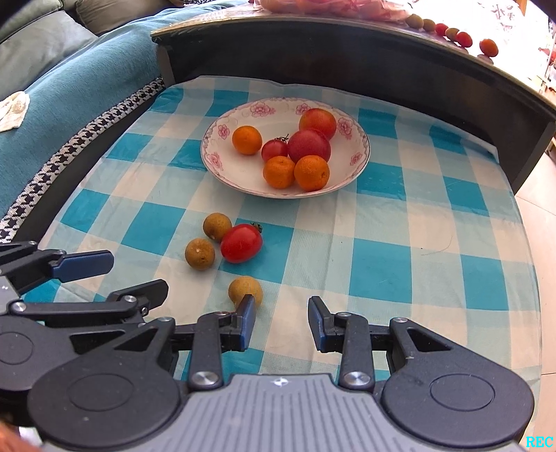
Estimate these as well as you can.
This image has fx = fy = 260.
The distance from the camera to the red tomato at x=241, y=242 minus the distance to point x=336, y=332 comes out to 11.0 cm.
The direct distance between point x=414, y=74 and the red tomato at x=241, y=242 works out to 31.2 cm.
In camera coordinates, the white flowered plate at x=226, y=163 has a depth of 27.3 cm.
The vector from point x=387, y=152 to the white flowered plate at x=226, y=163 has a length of 20.0 cm.
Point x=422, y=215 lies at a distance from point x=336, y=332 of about 20.2 cm.
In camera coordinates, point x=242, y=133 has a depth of 26.8 cm.
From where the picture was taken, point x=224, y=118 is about 29.2 cm away.
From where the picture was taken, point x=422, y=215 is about 24.2 cm away.
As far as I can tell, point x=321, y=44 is 26.2 cm from the camera.
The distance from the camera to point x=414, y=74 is 25.8 cm.
